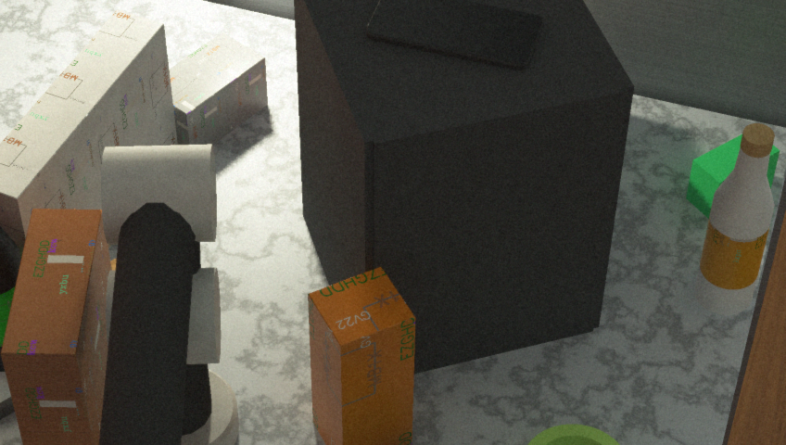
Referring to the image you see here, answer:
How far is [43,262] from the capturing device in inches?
61.86

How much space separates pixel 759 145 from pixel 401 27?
0.359 metres

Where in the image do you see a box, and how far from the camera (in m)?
(217,90), 1.934 m

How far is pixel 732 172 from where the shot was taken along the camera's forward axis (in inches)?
67.21

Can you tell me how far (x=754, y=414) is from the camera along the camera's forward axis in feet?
9.130

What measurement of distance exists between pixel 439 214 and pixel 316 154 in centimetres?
19.9

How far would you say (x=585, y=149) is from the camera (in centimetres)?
159.3

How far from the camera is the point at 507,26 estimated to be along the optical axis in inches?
62.99

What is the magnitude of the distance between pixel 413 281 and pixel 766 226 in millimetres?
362

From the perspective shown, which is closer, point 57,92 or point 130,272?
point 130,272

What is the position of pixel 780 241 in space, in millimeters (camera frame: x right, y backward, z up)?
(674, -3040, -33)

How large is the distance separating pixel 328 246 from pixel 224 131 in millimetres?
263

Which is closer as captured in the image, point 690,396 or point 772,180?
point 690,396

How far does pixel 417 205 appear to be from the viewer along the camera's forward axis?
1.578 metres

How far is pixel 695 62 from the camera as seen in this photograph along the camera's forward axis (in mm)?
1992

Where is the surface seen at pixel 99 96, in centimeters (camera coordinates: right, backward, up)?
(-29.2, -174.6, 12.5)

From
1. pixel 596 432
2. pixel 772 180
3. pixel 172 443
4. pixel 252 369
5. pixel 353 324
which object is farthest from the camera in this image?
pixel 772 180

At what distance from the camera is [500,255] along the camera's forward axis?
166.4 cm
